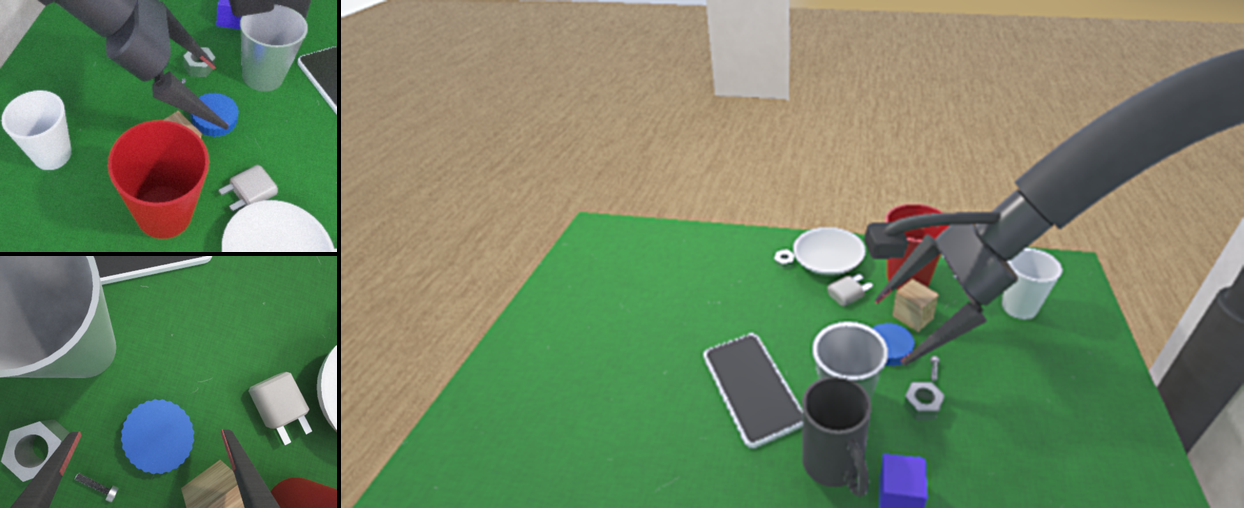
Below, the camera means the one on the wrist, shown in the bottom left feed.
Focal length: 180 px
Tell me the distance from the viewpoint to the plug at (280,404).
Roughly 15.6 centimetres from the viewpoint.
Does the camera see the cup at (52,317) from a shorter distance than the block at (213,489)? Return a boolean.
False
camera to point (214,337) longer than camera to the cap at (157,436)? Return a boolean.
True
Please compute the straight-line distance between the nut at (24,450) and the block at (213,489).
My estimate is 14.9 centimetres.
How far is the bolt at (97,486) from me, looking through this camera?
14.9 centimetres, roughly.
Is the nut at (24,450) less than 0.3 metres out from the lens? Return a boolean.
True
